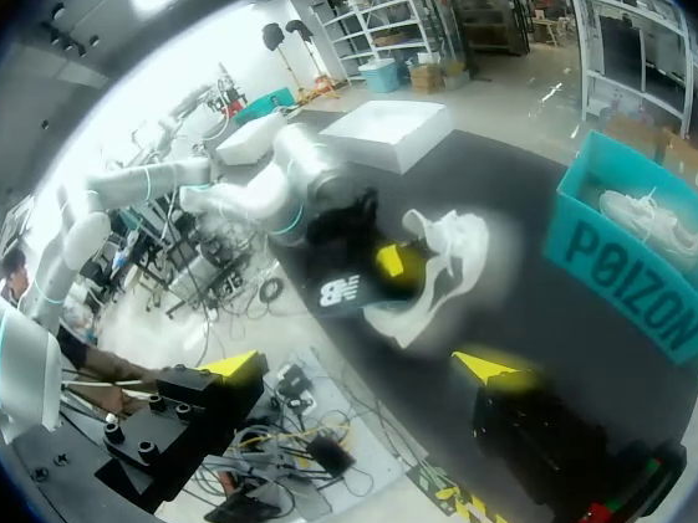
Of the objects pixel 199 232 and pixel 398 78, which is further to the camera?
pixel 398 78

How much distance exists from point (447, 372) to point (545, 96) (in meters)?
3.462

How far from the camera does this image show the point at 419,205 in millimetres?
602

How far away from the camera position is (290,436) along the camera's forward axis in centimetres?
93.6

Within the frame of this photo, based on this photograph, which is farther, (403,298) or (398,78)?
(398,78)

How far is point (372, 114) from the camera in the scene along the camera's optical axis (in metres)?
0.898

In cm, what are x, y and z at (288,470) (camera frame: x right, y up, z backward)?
(-25.8, -85.2, -80.3)

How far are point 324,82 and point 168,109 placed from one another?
405.1cm

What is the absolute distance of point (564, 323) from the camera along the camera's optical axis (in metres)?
0.317

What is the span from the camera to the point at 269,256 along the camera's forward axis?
1981 mm

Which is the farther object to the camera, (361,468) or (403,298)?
(361,468)

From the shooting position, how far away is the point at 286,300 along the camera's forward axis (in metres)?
1.639

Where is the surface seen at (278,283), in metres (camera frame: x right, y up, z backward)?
(-0.486, -0.153, -1.754)

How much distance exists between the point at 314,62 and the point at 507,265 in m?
5.266

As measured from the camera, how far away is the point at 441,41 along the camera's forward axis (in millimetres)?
2394

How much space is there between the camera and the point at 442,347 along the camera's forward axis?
0.393 metres

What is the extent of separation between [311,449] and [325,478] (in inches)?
5.90

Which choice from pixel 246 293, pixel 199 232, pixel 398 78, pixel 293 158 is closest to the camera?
pixel 293 158

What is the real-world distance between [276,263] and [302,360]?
865 millimetres

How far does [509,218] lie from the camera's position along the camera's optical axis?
18.84 inches

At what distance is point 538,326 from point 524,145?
80.65 inches

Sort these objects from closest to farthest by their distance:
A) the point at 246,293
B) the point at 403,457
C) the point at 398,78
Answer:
the point at 403,457
the point at 246,293
the point at 398,78

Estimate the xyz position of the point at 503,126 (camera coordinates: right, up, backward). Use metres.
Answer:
(1.434, 1.275, -1.913)
